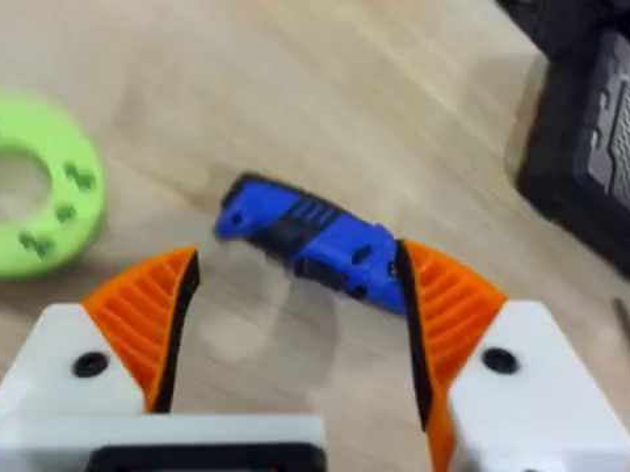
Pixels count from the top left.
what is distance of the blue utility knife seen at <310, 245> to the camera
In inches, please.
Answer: 11.2 in
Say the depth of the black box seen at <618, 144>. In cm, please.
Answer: 42.0 cm
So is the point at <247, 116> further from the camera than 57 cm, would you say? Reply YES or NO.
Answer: NO
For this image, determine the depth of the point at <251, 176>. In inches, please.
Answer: 11.1 in
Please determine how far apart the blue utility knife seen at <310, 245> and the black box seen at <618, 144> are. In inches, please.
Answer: 12.0 in
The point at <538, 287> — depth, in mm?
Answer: 444 mm
